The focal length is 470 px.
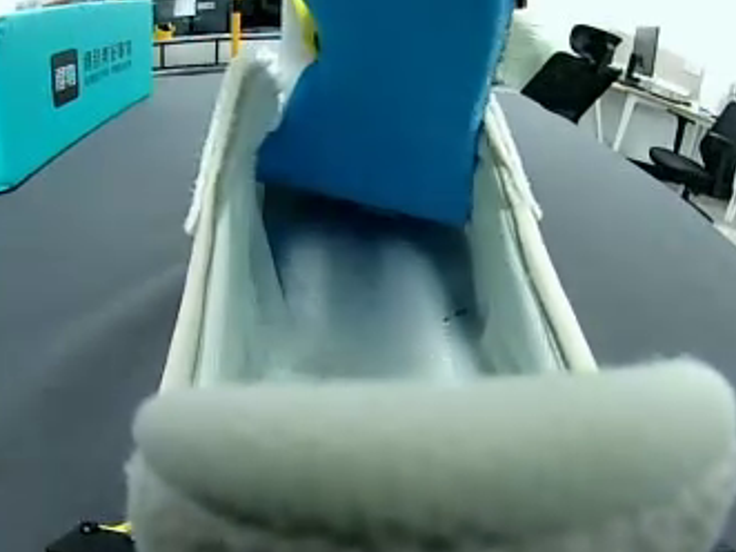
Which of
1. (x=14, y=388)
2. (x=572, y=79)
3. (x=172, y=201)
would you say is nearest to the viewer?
(x=14, y=388)

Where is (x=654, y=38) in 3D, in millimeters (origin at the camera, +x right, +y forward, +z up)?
(1839, 2394, 1634)

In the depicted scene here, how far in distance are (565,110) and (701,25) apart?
2208mm

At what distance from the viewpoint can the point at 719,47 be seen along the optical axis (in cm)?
272.7

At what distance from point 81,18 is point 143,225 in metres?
0.325

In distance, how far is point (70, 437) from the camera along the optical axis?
0.455 ft

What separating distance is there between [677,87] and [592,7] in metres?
1.001

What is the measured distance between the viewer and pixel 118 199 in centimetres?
30.7

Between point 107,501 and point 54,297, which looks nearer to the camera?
point 107,501

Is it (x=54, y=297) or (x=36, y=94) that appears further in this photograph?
(x=36, y=94)

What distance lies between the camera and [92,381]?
0.535 ft

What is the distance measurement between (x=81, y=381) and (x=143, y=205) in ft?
0.551

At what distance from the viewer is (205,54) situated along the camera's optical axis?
2764 mm

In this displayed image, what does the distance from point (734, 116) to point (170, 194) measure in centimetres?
331.0

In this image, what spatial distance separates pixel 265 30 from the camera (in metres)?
2.326

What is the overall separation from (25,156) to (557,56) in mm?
2004

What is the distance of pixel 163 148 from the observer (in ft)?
1.342

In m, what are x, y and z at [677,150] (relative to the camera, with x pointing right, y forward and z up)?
(2.139, 2.706, 0.950)

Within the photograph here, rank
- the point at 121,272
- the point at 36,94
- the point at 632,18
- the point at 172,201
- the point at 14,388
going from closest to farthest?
the point at 14,388 < the point at 121,272 < the point at 172,201 < the point at 36,94 < the point at 632,18

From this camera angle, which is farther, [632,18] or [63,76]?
[632,18]

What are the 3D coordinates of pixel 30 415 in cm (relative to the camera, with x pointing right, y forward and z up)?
(-13.4, 14.3, -5.0)

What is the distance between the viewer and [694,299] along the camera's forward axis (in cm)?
26.6

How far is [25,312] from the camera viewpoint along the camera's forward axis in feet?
0.636
